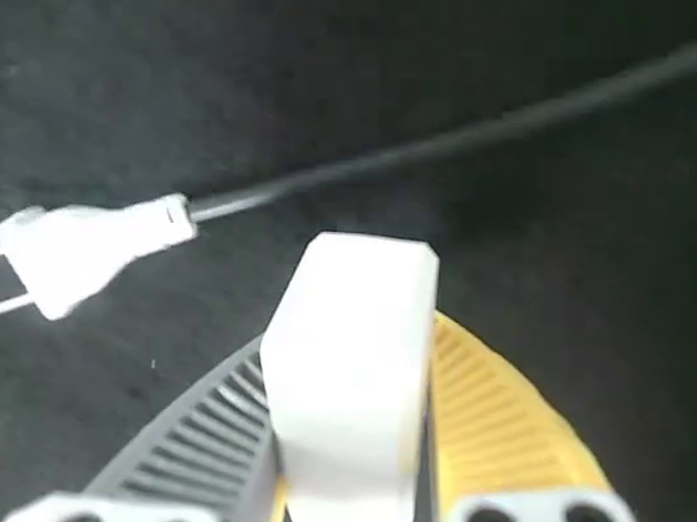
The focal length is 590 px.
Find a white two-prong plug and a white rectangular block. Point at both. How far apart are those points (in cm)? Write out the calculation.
White two-prong plug: at (78, 251), depth: about 13.9 cm
White rectangular block: at (350, 386), depth: about 8.7 cm
Gap across the image: about 6.8 cm
Depth gap = 13.9 - 8.7 = 5.2 cm
Distance = sqrt(gap across the image^2 + depth gap^2) = sqrt(6.8^2 + 5.2^2) = 8.6 cm
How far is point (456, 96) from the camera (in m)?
0.129
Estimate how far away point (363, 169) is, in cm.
13.7
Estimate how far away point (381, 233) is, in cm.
14.3
